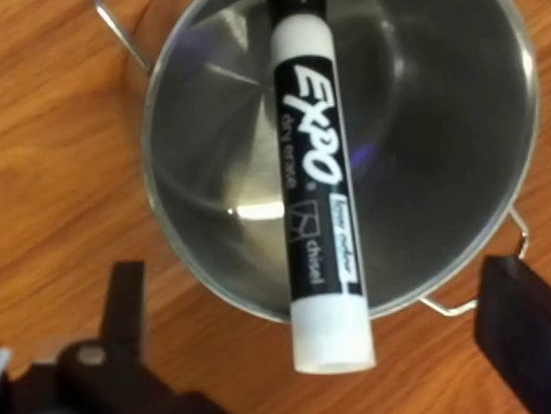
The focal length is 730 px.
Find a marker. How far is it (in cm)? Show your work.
Pixel: (324, 248)
Edges: (280, 161), (348, 155)
Span in pixels = sqrt((348 - 280)^2 + (161 - 155)^2) = 68 px
Real span ≈ 1.6 cm
Distance = focal length * real span / span in pixels = 730 * 1.6 / 68 = 17.2 cm
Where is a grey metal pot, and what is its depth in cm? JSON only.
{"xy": [439, 84], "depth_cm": 20.3}
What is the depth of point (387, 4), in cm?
21.1
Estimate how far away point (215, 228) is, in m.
0.202
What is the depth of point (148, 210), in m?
0.238
